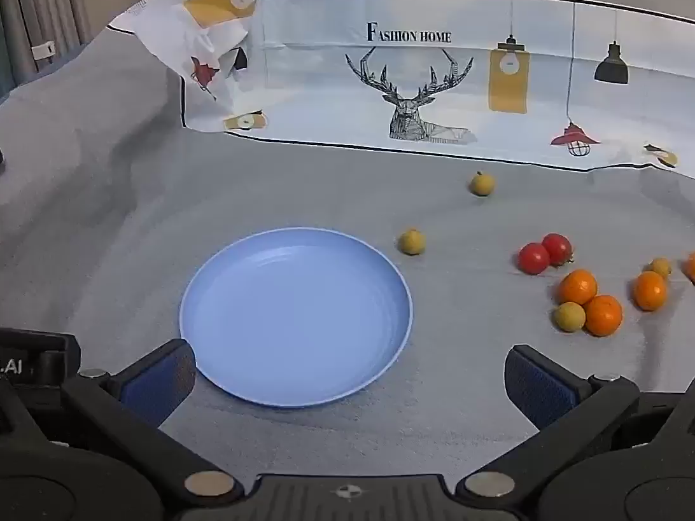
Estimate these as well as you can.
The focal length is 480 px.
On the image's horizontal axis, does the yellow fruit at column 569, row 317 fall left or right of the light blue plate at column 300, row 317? Right
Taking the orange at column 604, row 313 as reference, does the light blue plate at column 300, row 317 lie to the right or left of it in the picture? Left
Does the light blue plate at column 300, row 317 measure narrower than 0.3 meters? Yes
